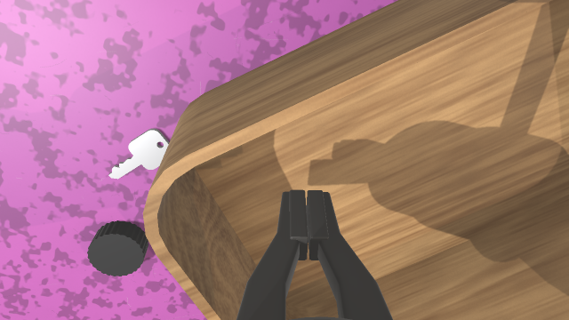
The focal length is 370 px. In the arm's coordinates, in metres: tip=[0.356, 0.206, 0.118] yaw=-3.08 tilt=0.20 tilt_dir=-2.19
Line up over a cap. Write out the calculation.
Cap: at (118, 248)
Going straight down, the gripper lands at: (288, 150)
Offset right in the picture ≈ -0.110 m
Offset up in the picture ≈ -0.056 m
Picture right, in the arm's axes = (cos(yaw), sin(yaw)) = (cos(-3.08), sin(-3.08)) = (-0.998, -0.062)
Picture up, in the arm's axes = (-sin(yaw), cos(yaw)) = (0.062, -0.998)
Move = offset right × picture right + offset up × picture up = -0.110 × (-0.998, -0.062) + (-0.056) × (0.062, -0.998) = (0.106, 0.063) m
Target = tip + move = (0.356, 0.206) + (0.106, 0.063) = (0.462, 0.269) m
Length of the move = √(0.106² + 0.063²) = 0.123 m
Lined up already (within 0.02 m)? 0.123 ≥ 0.02, so no
